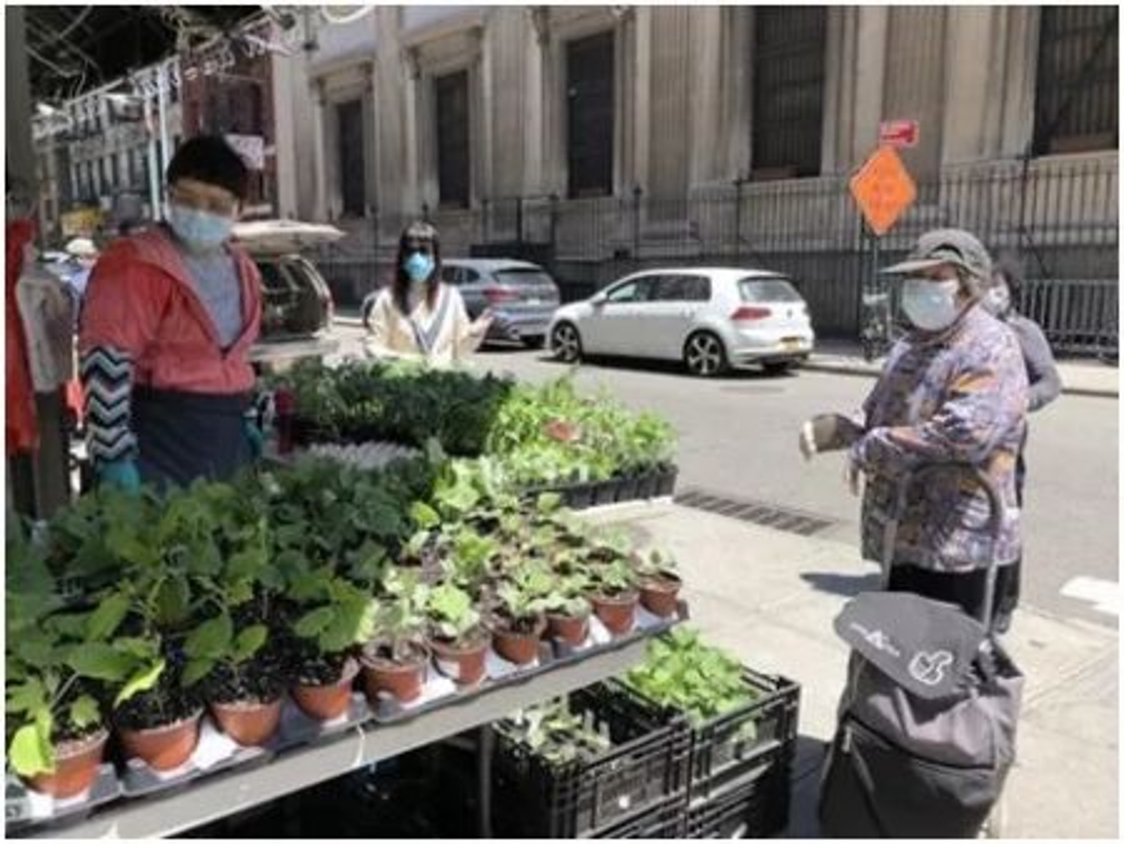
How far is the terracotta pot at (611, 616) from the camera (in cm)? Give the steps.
Endpoints: (590, 601), (637, 601)
Actual span ≈ 11.3 cm
Span in pixels = 637 - 590 = 47 px
Focal length ≈ 1010 px
Distance from the camera = focal length * actual span / span in pixels = 1010 * 11.3 / 47 = 242.8 cm
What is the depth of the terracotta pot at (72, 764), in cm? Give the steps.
Endpoints: (102, 729), (53, 799)
Actual span ≈ 14.2 cm
Span in pixels = sqrt((102 - 53)^2 + (799 - 729)^2) = 85 px
Distance from the camera = focal length * actual span / span in pixels = 1010 * 14.2 / 85 = 168.7 cm
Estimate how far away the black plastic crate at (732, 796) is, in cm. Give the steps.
Endpoints: (691, 796), (791, 795)
Actual span ≈ 28.7 cm
Span in pixels = sqrt((791 - 691)^2 + (796 - 795)^2) = 100 px
Distance from the camera = focal length * actual span / span in pixels = 1010 * 28.7 / 100 = 289.9 cm
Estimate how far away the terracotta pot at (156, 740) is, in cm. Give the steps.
Endpoints: (121, 742), (200, 725)
Actual span ≈ 14.1 cm
Span in pixels = sqrt((200 - 121)^2 + (742 - 725)^2) = 81 px
Distance from the camera = focal length * actual span / span in pixels = 1010 * 14.1 / 81 = 175.8 cm
